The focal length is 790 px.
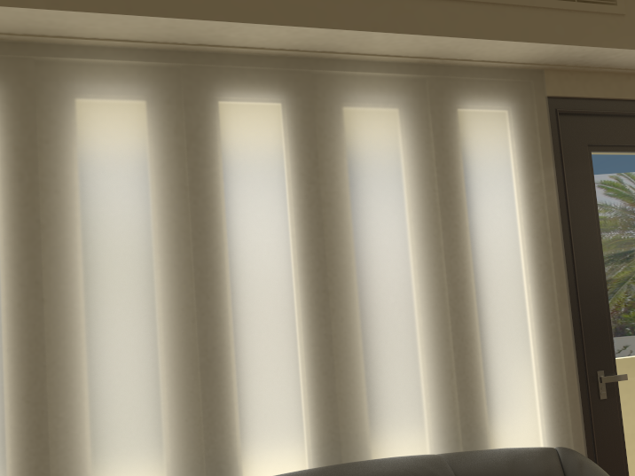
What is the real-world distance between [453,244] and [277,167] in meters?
0.85

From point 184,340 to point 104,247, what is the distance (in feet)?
1.51

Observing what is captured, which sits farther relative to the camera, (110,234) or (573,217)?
(573,217)

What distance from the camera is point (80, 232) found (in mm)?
2957

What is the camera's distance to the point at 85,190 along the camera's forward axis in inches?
118

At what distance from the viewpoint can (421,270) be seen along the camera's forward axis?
339 cm

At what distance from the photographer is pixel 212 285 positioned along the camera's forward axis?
10.1ft

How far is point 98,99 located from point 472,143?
1624 millimetres

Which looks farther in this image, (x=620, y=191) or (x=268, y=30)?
(x=620, y=191)

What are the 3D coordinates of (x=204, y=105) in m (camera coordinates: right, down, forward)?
(-0.45, -0.53, 3.18)

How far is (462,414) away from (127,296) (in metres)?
1.49

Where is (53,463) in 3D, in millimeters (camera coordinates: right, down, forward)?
(-936, 800, 2810)

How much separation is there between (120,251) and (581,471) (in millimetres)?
2024

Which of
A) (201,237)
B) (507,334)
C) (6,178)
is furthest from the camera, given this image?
(507,334)

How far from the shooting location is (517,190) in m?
3.60

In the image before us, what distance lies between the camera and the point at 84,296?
2.93 m

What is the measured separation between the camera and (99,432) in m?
2.87

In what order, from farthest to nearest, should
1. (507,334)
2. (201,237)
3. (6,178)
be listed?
(507,334) > (201,237) > (6,178)

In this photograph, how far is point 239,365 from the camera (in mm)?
3072

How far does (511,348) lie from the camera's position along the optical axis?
3469 millimetres

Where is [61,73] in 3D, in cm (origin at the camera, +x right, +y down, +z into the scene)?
(-97, -62, 302)

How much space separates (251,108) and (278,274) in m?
0.69
